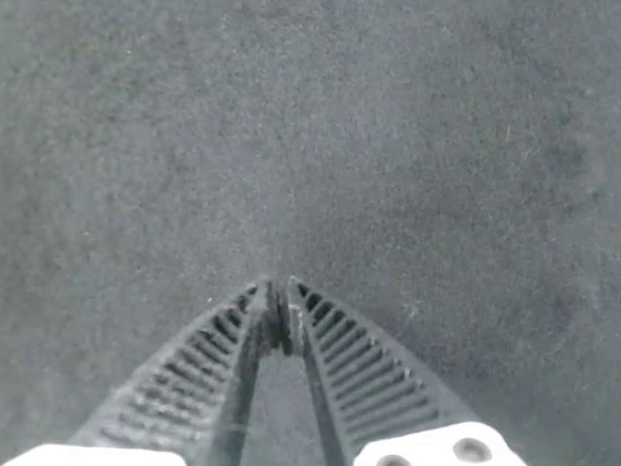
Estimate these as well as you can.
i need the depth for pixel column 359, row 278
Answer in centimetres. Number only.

15.4

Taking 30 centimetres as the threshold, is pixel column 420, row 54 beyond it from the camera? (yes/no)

No.

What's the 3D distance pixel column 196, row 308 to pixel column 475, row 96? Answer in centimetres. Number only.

11.1

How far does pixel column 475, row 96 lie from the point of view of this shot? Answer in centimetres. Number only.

16.2

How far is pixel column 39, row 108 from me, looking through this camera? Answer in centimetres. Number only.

15.5

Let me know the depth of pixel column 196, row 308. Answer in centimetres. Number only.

15.1

